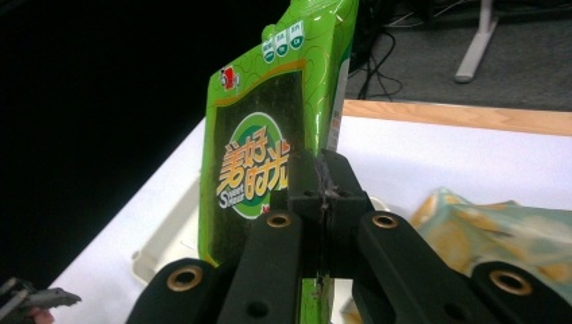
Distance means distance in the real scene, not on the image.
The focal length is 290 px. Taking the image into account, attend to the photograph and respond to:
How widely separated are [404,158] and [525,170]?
0.431 feet

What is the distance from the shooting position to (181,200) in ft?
1.52

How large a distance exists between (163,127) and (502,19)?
1.70 meters

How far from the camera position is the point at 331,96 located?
106mm

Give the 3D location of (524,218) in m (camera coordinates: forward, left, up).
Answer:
(0.195, -0.160, -0.038)

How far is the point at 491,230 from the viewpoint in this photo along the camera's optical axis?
0.653 feet

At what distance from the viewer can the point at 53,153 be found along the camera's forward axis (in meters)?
0.91

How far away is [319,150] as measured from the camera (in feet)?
0.34

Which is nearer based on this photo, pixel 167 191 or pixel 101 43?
pixel 167 191

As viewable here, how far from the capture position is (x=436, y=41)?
1.54 metres

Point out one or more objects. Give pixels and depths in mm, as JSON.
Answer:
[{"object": "green packet", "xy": [270, 135], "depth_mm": 137}]

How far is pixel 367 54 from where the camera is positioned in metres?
1.64

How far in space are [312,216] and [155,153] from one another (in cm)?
124.9

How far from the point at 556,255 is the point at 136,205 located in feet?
1.92

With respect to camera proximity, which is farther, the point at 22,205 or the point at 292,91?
the point at 22,205

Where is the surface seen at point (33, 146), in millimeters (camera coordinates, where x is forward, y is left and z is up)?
(872, 757, 45)

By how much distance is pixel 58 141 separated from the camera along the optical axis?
921mm
